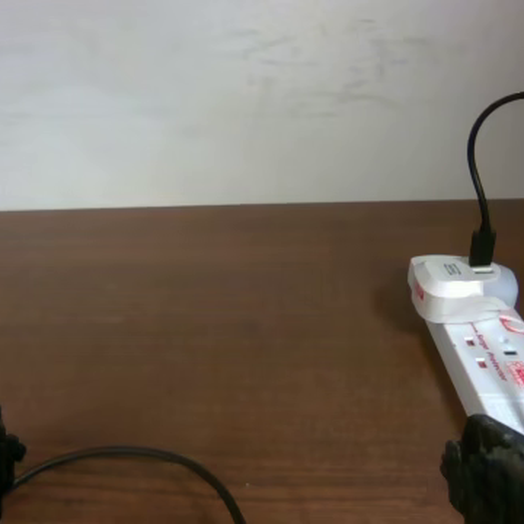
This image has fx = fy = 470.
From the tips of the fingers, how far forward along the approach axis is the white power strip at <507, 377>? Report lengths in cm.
17.2cm

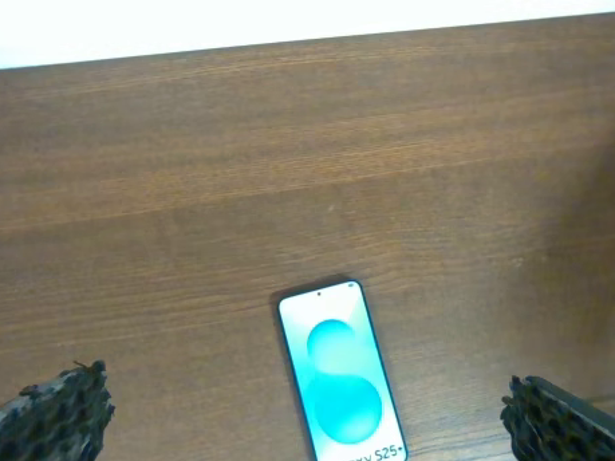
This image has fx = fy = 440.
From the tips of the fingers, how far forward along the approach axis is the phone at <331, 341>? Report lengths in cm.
22.3cm

